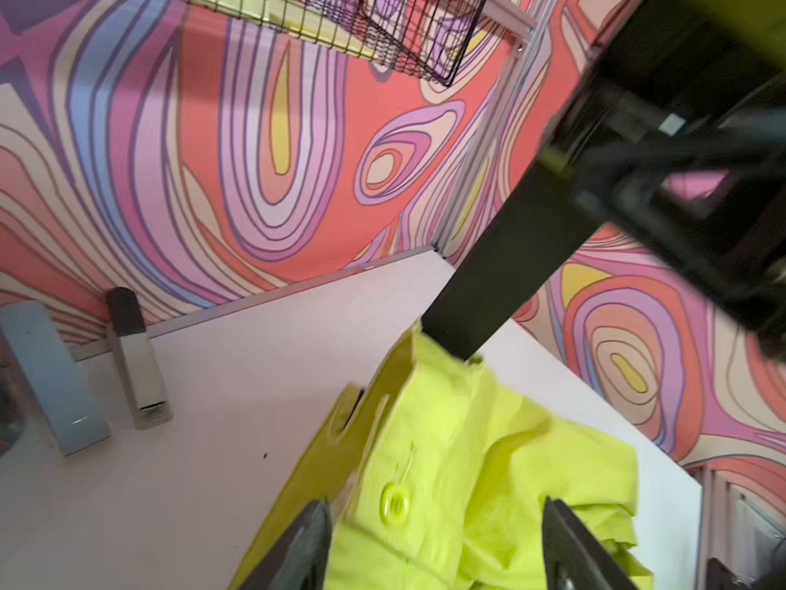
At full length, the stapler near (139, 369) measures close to 15.6 cm.
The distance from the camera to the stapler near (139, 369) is 38.2 cm.
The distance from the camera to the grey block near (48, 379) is 32.6 cm.
